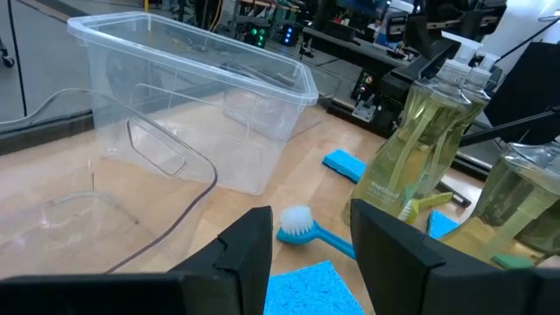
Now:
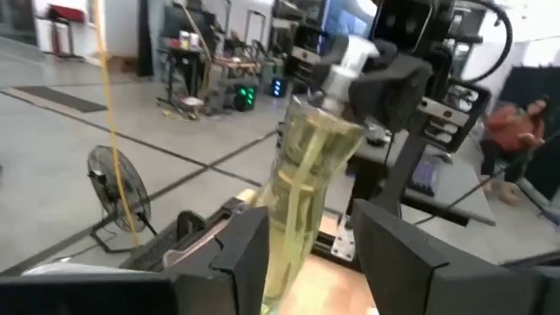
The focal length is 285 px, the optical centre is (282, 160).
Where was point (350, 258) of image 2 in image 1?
[368, 120]
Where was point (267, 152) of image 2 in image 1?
hidden
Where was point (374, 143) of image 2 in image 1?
[394, 55]
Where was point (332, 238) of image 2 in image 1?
[352, 109]
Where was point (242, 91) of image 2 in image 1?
[254, 31]
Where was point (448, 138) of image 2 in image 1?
moved
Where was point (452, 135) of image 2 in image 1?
moved
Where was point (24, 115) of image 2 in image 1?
[31, 20]
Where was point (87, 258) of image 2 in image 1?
hidden
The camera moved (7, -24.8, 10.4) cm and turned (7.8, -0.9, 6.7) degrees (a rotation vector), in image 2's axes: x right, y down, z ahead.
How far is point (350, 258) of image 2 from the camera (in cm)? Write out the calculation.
Match in image 1: (368, 120)
Lens distortion: small
Without the rotation = (368, 120) rotated by (-7.8, 0.9, -6.7) degrees = (369, 149)
Shift in y = 149 - 258 = -109 px
Pixels from centre = 149 - 160 = -11 px
Depth = (focal length · move down - pixels from centre · move ahead) / shift = (285 · (-24.8) - (-11) · 10.4) / (-109) = (-7068 - (-114.4)) / (-109) = -6953.6 / (-109) = 63.8 cm
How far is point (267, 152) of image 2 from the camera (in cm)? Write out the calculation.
Match in image 1: hidden, so can't triangulate
Estimated depth ≈ 340.1 cm
